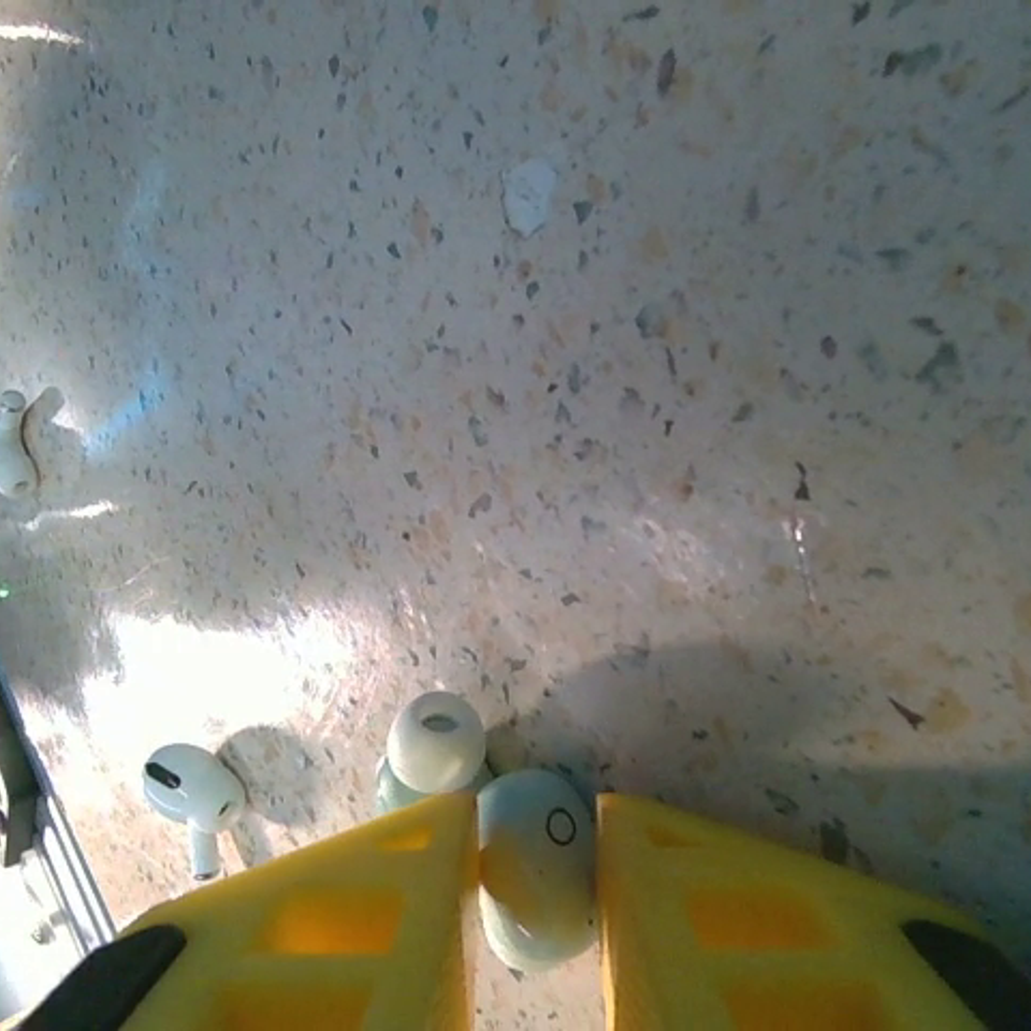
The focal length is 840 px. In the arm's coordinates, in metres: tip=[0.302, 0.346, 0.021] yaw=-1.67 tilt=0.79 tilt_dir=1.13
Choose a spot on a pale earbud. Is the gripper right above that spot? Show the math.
Pale earbud: pixel (439, 742)
Going straight down, the gripper lands at: (537, 836)
Error right in the image ≈ -0.018 m
Error up in the image ≈ 0.005 m
Image right, in the arm's axes = (cos(yaw), sin(yaw)) = (cos(-1.67), sin(-1.67)) = (-0.099, -0.995)
Image up, in the arm's axes = (-sin(yaw), cos(yaw)) = (0.995, -0.099)
Move = error right · image right + error up · image up = -0.018 · (-0.099, -0.995) + 0.005 · (0.995, -0.099) = (0.007, 0.017) m
New position = tip + move = (0.302, 0.346) + (0.007, 0.017) = (0.309, 0.363) m
Distance to move = √(0.007² + 0.017²) = 0.018 m
Lined up (within 0.02 m)? 0.018 < 0.02, so yes
